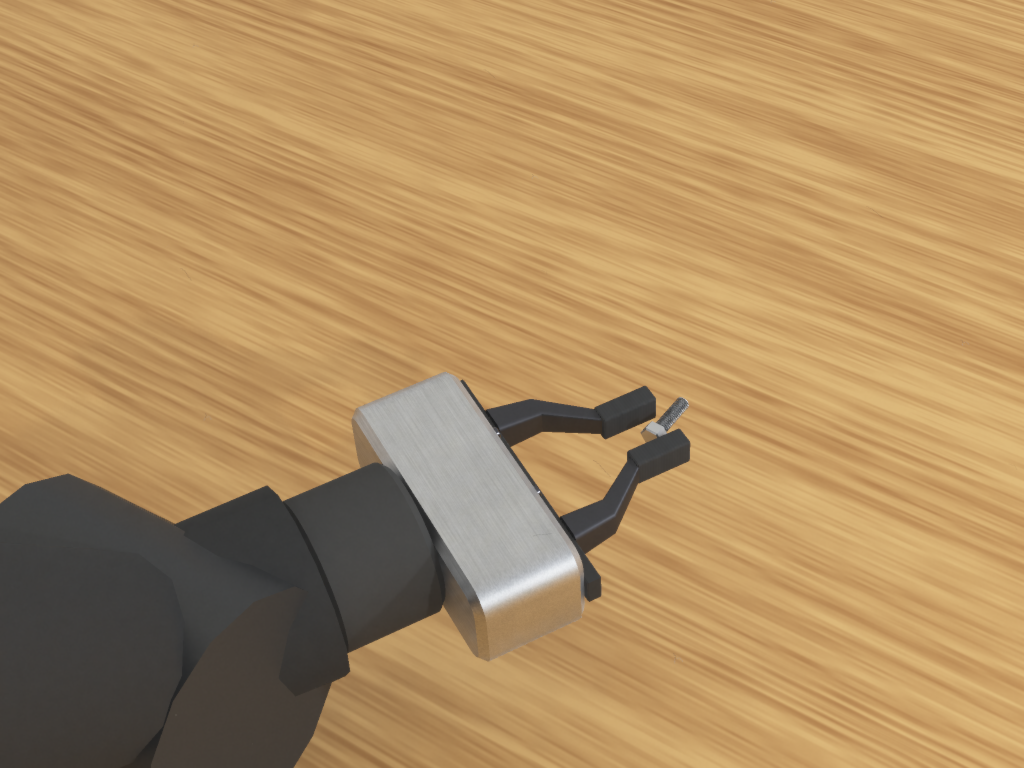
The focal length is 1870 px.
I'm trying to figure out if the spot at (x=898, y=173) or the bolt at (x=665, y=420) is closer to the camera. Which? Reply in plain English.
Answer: For the spot at (x=898, y=173) versus the bolt at (x=665, y=420), closer to the camera is the bolt at (x=665, y=420).
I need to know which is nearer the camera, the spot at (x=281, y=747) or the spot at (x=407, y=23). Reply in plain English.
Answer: The spot at (x=281, y=747) and the spot at (x=407, y=23) differ in depth, and the closer of them is the spot at (x=281, y=747).
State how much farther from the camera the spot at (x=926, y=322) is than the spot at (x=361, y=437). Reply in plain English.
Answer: The spot at (x=926, y=322) sits deeper in the scene than the spot at (x=361, y=437), by 228 mm.
